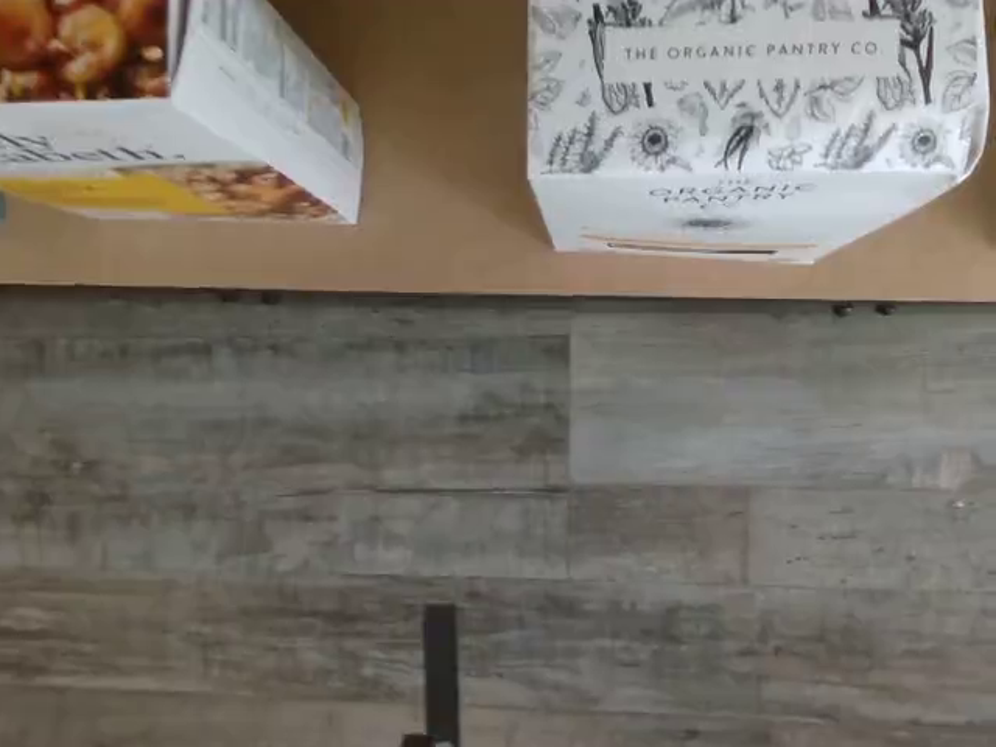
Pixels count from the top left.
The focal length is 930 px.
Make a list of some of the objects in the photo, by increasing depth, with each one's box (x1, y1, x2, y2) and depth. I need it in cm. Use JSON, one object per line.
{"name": "white patterned box", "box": [529, 0, 988, 263], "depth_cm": 25.4}
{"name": "white yellow food box", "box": [0, 0, 364, 224], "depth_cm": 27.8}

